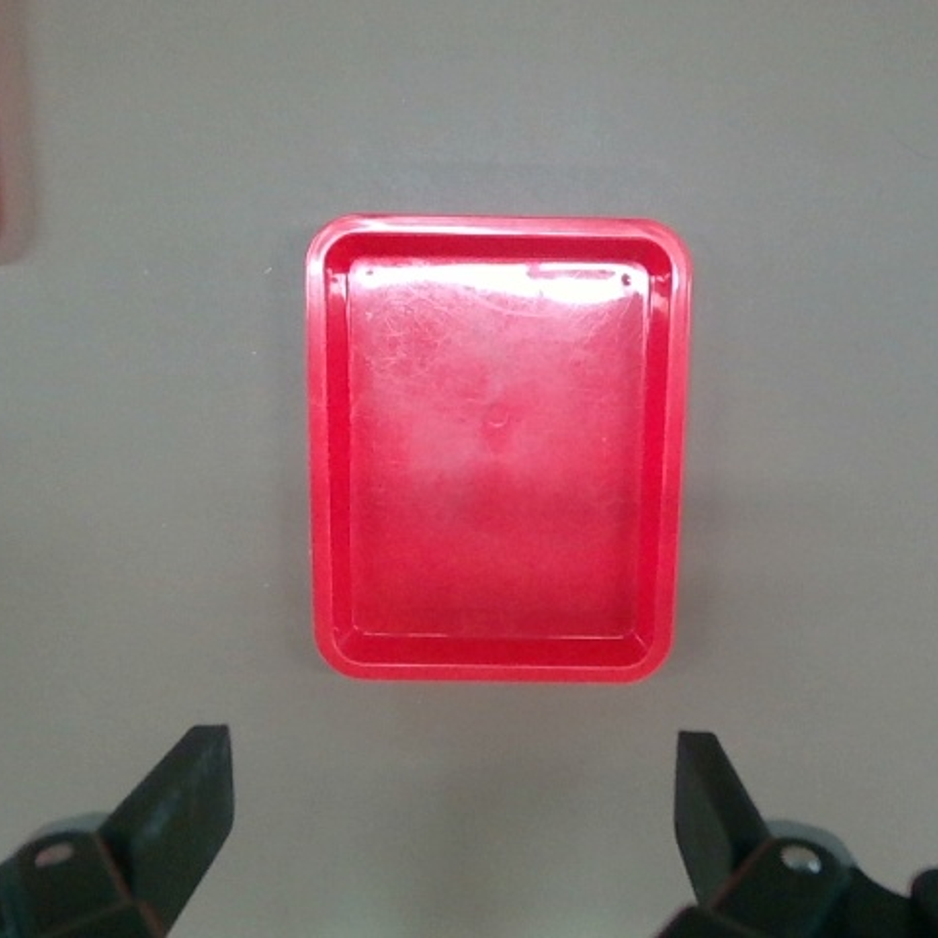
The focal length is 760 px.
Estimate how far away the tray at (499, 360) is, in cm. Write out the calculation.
Actual size: about 32.9 cm
Opposite edges: (498, 217), (498, 679)
Size in pixels = 679 - 217 = 462 px
Depth = focal length * actual size / size in pixels = 760 * 32.9 / 462 = 54.1 cm
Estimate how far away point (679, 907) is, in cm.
62.1
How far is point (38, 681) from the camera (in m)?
0.589
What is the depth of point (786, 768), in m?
0.602
